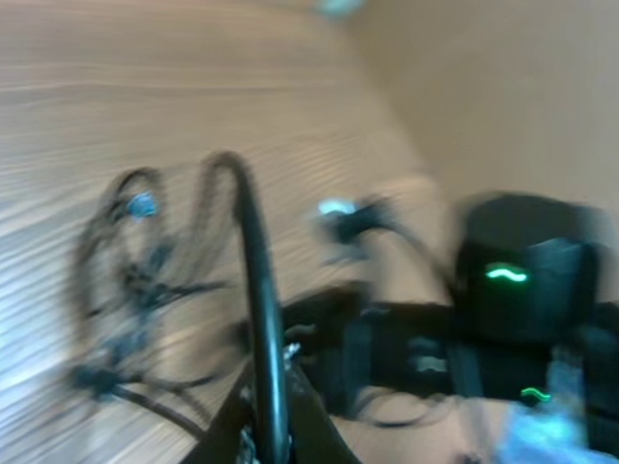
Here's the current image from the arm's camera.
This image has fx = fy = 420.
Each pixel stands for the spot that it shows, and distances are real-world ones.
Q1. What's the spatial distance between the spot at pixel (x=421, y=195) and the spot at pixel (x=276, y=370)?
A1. Roughly 822 mm

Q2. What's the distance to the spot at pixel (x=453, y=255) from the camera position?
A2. Roughly 228 mm

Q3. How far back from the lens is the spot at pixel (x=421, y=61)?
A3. Roughly 883 mm

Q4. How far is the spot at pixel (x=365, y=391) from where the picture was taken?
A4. Roughly 250 mm

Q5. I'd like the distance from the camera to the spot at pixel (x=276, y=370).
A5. Roughly 75 mm

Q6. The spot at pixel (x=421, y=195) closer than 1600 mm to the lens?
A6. Yes

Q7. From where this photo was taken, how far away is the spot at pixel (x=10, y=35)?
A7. Roughly 369 mm

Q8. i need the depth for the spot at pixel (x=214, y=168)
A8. Roughly 483 mm

